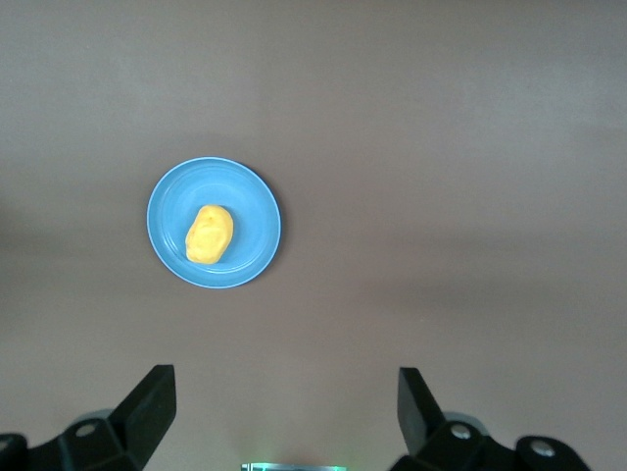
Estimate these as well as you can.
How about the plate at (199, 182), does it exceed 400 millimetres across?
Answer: No.
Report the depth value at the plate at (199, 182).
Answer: It's roughly 56.7 centimetres from the lens.
